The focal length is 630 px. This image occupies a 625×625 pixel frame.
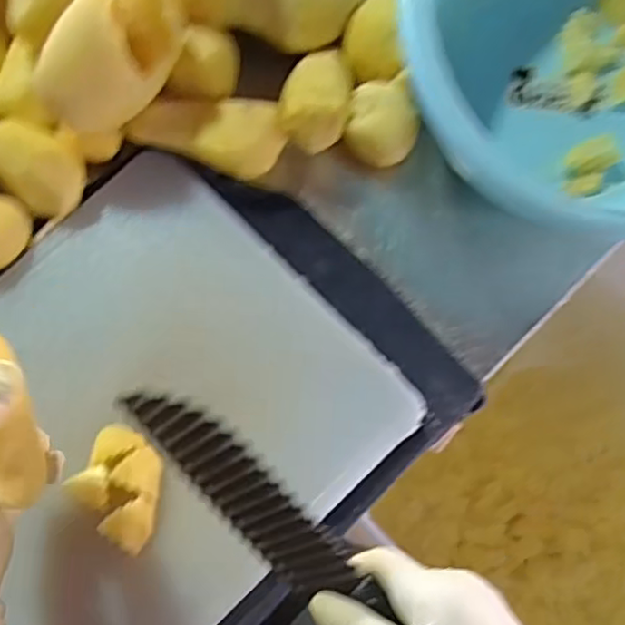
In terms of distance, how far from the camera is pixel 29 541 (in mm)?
361

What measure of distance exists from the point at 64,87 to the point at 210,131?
0.099 meters

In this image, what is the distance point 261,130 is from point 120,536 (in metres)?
0.295

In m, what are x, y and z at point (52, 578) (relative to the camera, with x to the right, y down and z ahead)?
(-0.165, 0.168, 0.364)

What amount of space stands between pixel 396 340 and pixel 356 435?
0.251ft

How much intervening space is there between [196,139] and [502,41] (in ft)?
0.769

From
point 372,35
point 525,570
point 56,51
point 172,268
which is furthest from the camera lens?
point 525,570

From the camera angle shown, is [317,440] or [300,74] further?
[300,74]

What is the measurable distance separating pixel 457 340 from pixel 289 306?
12.3cm

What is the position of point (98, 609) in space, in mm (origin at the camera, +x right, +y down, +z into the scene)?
(-139, 192, 370)

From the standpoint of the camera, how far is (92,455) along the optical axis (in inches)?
15.28

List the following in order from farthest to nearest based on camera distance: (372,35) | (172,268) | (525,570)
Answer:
(525,570) > (372,35) > (172,268)

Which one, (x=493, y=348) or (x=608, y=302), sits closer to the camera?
(x=493, y=348)

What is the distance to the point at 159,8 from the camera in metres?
0.434

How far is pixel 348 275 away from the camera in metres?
0.478

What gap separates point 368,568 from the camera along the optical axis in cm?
29.5

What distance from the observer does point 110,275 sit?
444mm

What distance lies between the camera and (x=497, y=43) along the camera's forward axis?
1.724 feet

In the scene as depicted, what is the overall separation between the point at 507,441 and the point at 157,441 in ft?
2.576

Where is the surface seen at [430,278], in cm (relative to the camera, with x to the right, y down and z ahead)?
(8.3, -1.8, 48.5)

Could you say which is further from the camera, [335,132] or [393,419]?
[335,132]

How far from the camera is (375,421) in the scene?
43.7 cm

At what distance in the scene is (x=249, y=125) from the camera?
0.477 meters
